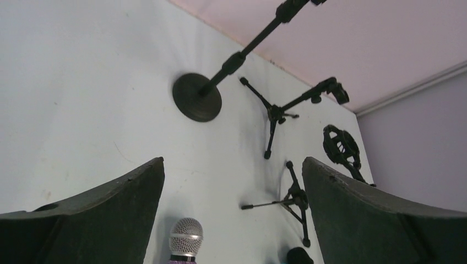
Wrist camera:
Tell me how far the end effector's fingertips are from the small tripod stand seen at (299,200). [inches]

14.7 inches

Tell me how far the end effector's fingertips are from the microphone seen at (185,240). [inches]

9.1 inches

